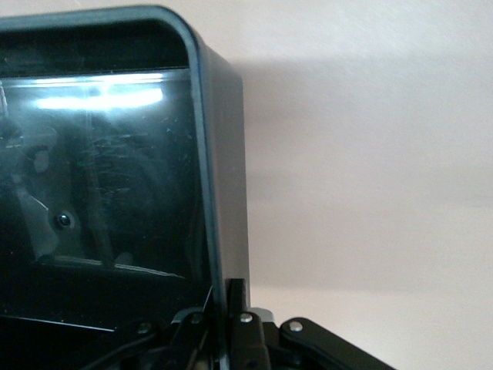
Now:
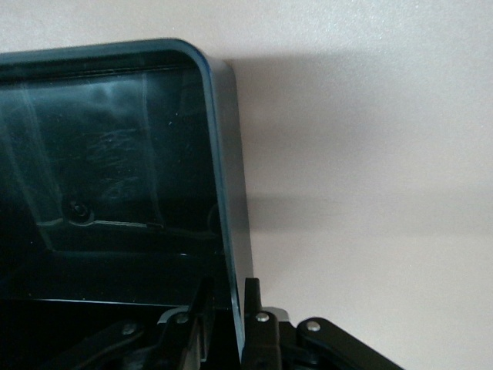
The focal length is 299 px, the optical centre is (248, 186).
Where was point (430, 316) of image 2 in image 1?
out of view
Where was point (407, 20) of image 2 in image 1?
out of view
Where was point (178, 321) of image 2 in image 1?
on the gripper
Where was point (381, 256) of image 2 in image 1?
out of view
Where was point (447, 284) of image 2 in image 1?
out of view
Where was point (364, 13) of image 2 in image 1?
out of view
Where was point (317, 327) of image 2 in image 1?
on the gripper
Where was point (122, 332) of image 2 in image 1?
on the gripper
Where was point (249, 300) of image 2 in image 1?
on the gripper
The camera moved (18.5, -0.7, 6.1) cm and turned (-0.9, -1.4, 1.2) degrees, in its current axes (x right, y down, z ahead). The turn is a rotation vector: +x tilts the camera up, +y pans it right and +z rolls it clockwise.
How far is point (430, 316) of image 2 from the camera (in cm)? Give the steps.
In image 1: out of view, so can't triangulate
Depth ≈ 26.4 cm
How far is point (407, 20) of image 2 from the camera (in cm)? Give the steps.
In image 1: out of view, so can't triangulate
Depth ≈ 17.8 cm
